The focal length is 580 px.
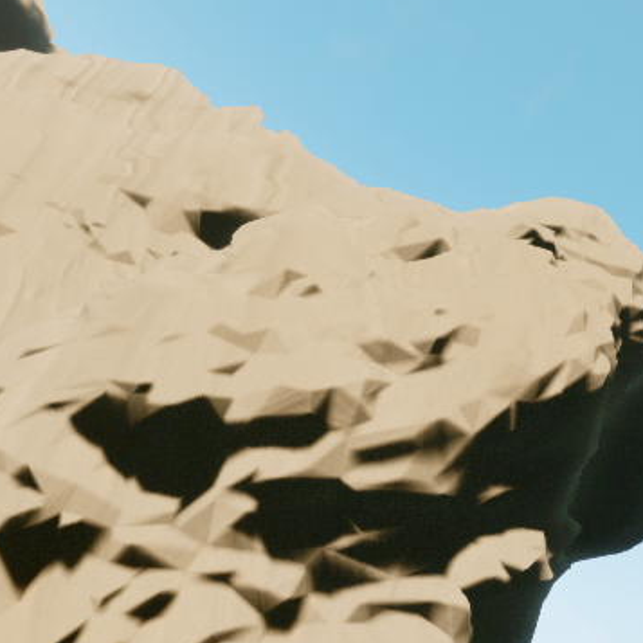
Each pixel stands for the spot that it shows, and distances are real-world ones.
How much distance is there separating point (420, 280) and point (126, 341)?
7.00 meters

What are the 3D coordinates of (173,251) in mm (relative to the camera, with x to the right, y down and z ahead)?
(-4863, -2509, 20238)

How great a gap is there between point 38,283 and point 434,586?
13.3m

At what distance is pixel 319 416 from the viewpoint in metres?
12.2

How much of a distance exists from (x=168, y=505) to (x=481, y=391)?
6.62 m

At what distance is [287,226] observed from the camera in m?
15.2

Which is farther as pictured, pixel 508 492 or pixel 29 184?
pixel 29 184

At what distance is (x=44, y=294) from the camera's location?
679 inches

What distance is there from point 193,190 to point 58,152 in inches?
220

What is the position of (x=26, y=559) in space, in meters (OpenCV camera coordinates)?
(-5.13, 4.11, 11.74)

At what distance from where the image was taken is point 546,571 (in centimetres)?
1250

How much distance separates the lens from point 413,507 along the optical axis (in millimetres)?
12343

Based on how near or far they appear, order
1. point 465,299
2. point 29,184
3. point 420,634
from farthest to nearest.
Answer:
point 29,184 > point 465,299 > point 420,634

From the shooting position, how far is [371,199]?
2012cm

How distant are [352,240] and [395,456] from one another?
19.2 ft

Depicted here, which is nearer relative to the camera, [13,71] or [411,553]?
[411,553]

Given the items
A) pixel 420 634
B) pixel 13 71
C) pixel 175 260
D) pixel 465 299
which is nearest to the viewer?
pixel 420 634

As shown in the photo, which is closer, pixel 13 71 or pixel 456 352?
pixel 456 352

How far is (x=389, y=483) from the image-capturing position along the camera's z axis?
12.1 m

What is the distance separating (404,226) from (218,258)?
507 cm

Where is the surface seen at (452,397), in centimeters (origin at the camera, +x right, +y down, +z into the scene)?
(287, 156, 1233)

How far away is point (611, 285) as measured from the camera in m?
15.5

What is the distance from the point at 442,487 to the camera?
1216cm
